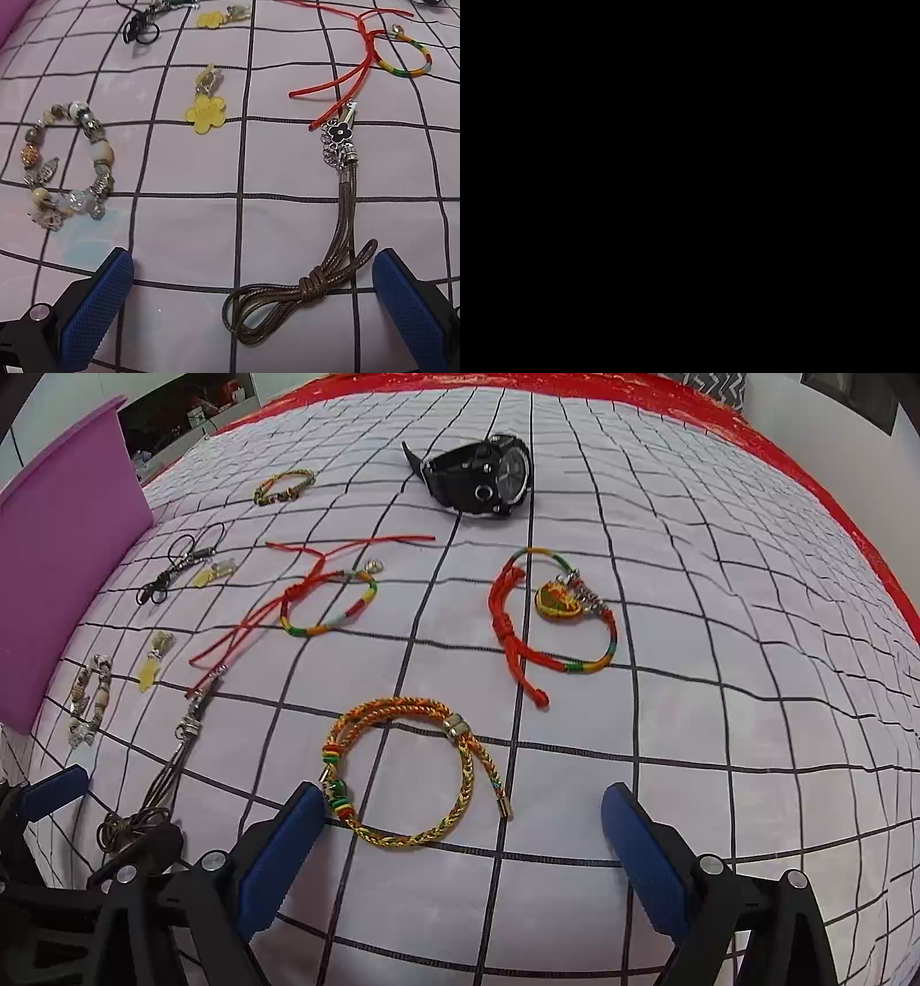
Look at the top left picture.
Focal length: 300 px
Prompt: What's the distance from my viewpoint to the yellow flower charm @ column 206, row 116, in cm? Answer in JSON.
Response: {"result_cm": 14.4}

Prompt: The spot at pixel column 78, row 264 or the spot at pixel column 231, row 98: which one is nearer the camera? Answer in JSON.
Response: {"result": "spot at pixel column 78, row 264"}

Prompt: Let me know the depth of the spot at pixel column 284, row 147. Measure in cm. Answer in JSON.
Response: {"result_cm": 13.2}

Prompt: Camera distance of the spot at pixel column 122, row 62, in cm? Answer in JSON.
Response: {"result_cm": 16.6}

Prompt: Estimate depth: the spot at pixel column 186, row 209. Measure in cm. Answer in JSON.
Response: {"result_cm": 12.6}

